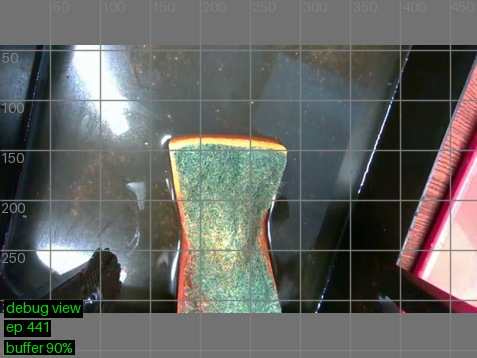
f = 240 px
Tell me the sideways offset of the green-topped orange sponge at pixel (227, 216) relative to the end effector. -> Approximately 0.5 centimetres to the left.
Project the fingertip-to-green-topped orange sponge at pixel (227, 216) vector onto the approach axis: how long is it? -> Estimated 2.7 centimetres.
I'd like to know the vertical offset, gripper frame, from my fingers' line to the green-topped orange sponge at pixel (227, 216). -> 0.4 centimetres up relative to the gripper axis.
